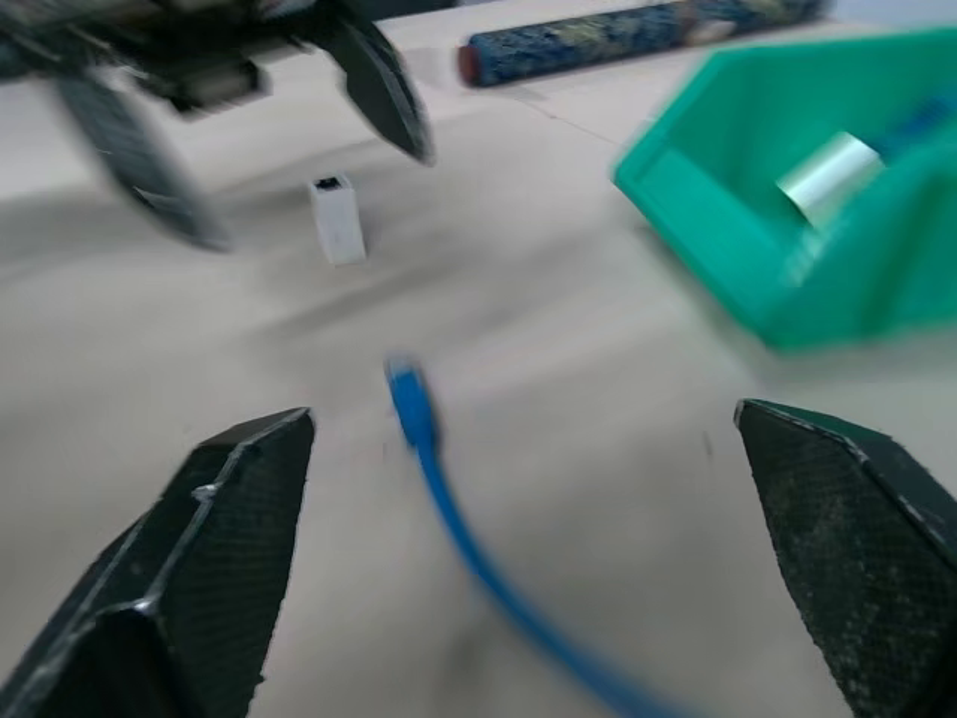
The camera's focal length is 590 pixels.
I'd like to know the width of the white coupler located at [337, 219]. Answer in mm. 19 millimetres
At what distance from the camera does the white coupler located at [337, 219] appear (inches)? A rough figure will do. 10 inches
